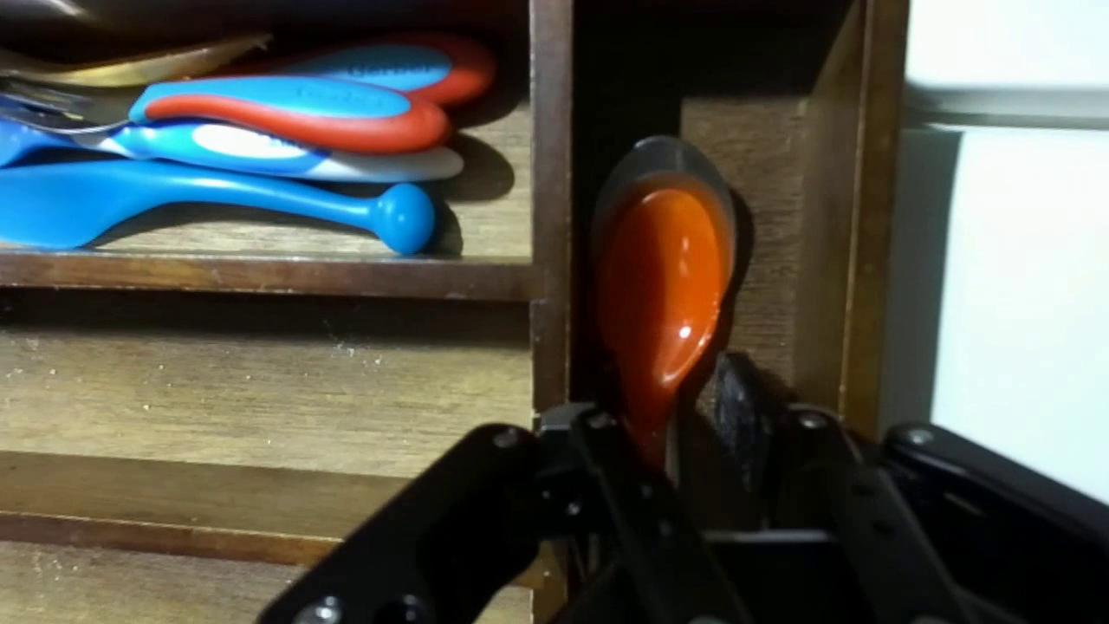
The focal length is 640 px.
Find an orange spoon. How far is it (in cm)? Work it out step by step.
Position in the image: (664, 224)
Edges: (664, 137), (664, 458)
Span in the image = 458 - 137 = 321 px
Physical span ≈ 9.1 cm
Depth = focal length * physical span / span in the image = 640 * 9.1 / 321 = 18.1 cm
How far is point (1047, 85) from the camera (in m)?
0.17
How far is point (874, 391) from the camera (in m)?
0.14
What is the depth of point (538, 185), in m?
0.14
